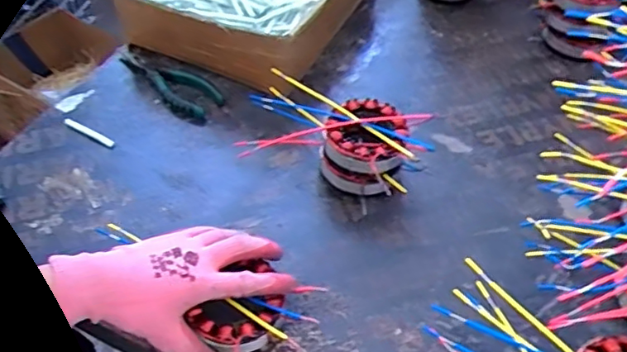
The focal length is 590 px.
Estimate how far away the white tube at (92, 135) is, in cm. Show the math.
Opposite edges: (64, 119), (114, 146)
Real span ≈ 6.4 cm
Apparent span = √((114 - 64)² + (146 - 119)²) = 57 px
Distance from the camera = focal length × real span / apparent span = 590 × 6.4 / 57 = 66.2 cm
